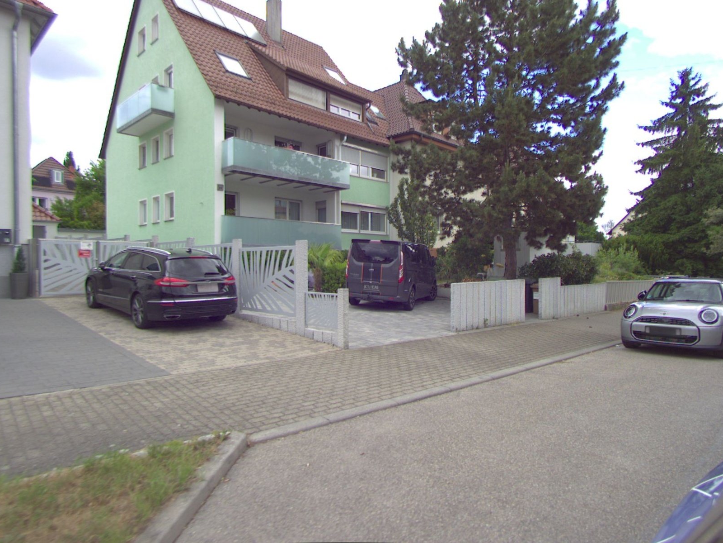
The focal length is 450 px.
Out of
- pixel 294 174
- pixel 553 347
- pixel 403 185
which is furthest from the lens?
pixel 403 185

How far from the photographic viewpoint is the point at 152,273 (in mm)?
8260

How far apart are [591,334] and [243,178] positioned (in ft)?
44.3

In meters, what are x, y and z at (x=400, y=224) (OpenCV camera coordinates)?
(1.85, -2.19, 21.91)

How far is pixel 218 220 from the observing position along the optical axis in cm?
1666

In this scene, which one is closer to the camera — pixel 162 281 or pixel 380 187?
pixel 162 281

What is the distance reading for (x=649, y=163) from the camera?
35883 millimetres

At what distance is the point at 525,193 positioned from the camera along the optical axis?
1275 centimetres

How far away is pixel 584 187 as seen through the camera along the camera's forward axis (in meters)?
12.2

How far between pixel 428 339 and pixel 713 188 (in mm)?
34678

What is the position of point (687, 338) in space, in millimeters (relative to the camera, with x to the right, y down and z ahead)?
(5924, 1164, 8401)

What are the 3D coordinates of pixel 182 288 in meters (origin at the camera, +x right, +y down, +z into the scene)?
(-3.28, 0.29, 8.11)

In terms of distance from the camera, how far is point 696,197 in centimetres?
3302

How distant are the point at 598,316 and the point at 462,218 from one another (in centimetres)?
503

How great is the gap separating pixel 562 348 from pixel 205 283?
6.90 m

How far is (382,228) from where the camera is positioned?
24.4 metres

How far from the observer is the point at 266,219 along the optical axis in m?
17.9

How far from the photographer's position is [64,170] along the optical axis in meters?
46.0

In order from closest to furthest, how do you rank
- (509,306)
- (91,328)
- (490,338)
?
(91,328), (490,338), (509,306)

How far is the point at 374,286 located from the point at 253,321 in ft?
13.8

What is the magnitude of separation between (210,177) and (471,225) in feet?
31.9

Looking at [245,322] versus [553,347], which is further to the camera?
[245,322]
